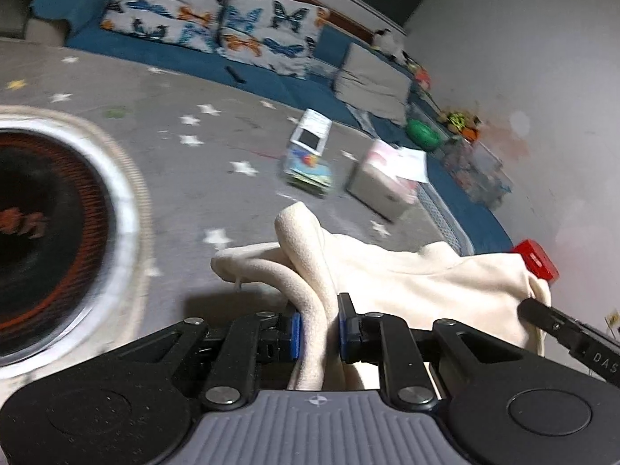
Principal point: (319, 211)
Determine the 3D coordinates of the round black hotplate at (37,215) in the camera frame, defined as x right, y down, z forward, and express them in inches.
(-8.8, -0.1, 7.5)
